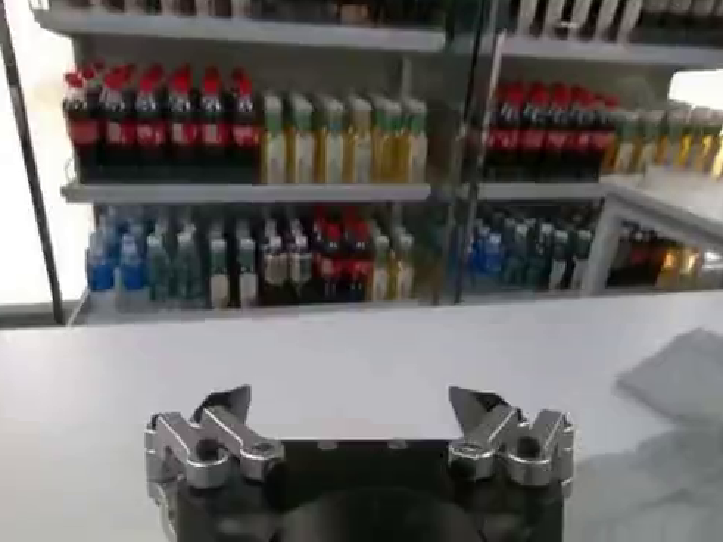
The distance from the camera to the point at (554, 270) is 149.3 cm.
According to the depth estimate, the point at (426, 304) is 136.5 cm from the camera.
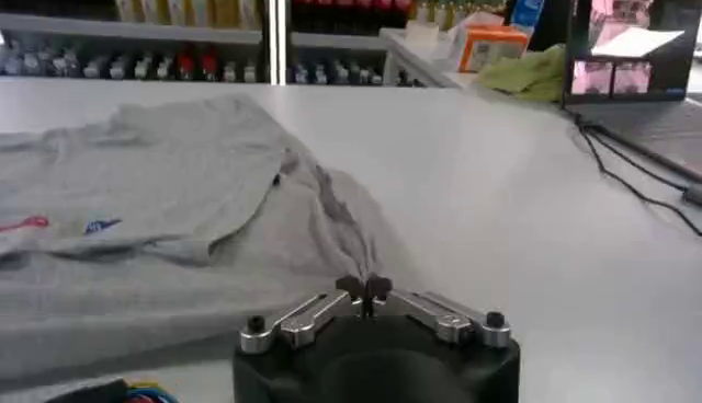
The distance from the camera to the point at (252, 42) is 122.6 cm.
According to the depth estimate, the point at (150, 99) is 50.8 cm from the camera.
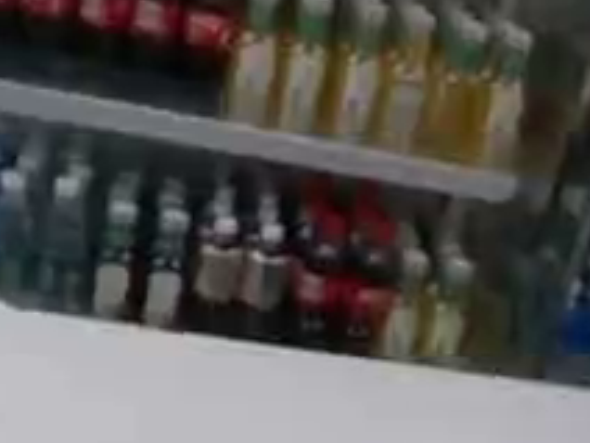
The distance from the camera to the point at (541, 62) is 131.8 cm.
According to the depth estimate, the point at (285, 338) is 138.1 cm from the camera.
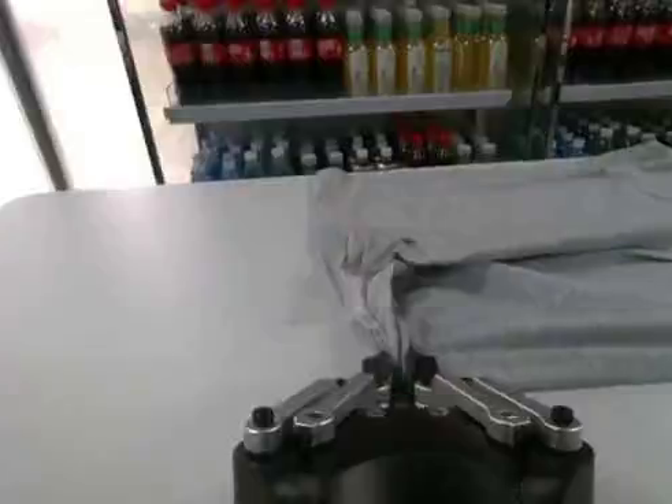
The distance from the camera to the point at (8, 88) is 177.9 cm.
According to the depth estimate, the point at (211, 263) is 29.9 cm from the camera.
